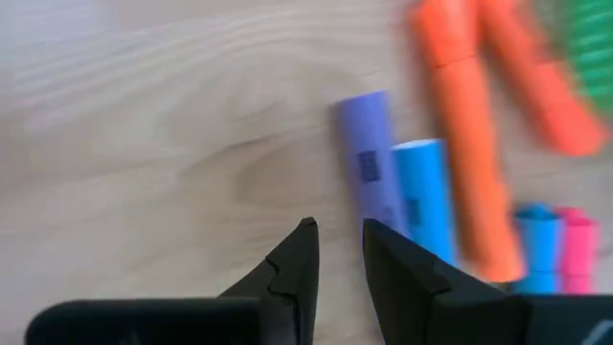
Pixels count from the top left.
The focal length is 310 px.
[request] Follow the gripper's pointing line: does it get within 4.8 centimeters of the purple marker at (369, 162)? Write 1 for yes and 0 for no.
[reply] 1
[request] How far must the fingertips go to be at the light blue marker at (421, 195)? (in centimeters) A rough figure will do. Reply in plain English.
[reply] The light blue marker at (421, 195) sits 4 centimeters from the gripper's fingertips.
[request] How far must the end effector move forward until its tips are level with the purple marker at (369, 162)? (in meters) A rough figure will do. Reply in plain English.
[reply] The forward offset of the purple marker at (369, 162) from the gripper's fingertips along the approach axis is 0.02 meters.
